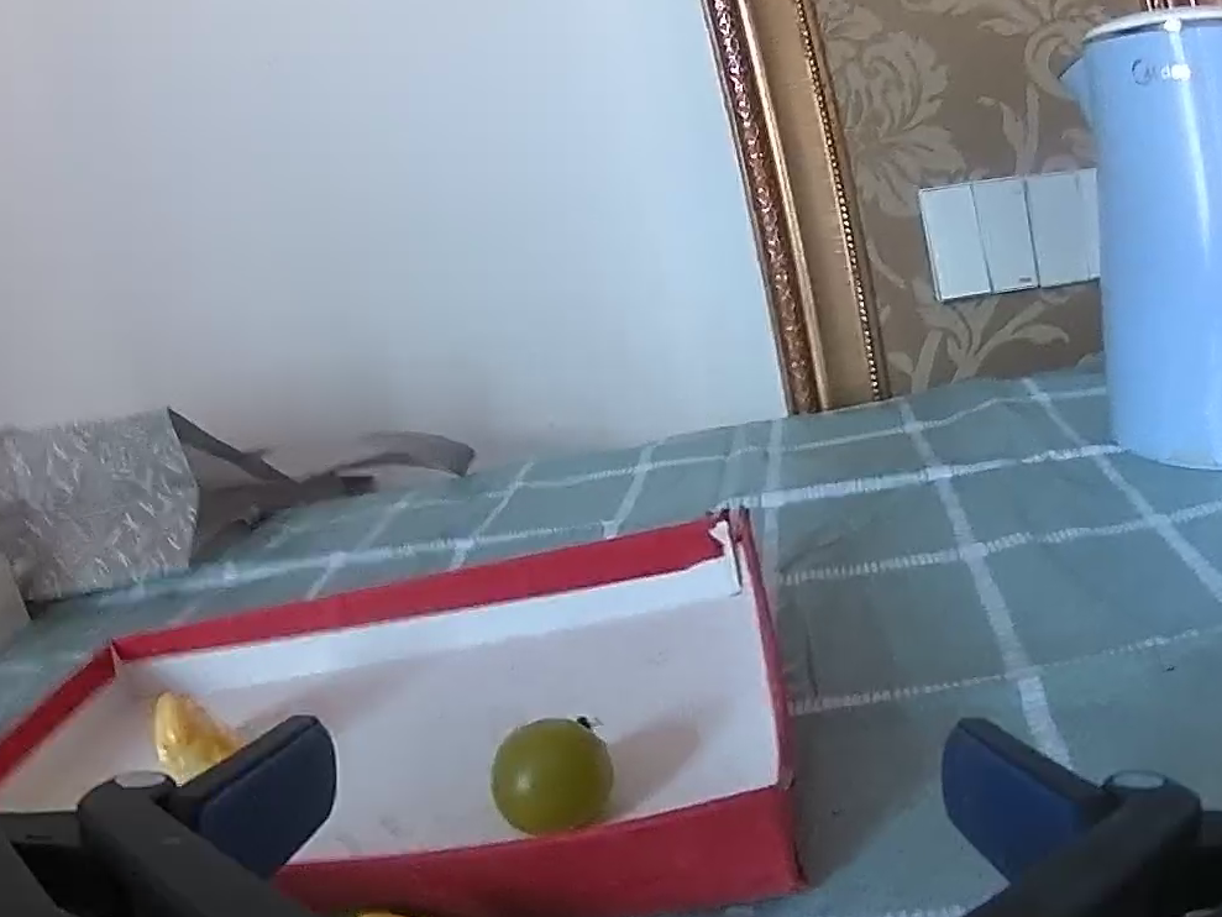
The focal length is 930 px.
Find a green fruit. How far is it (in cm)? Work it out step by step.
Position in the image: (552, 768)
Edges: (491, 776), (612, 776)
Size in pixels = 612 − 491 = 121 px
Physical size ≈ 3.5 cm
Depth = focal length × physical size / size in pixels = 930 × 3.5 / 121 = 26.9 cm
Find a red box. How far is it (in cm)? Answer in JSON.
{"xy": [649, 634], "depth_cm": 36.9}
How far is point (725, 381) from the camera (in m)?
0.831
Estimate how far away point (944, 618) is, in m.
0.340
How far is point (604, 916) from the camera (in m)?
0.217
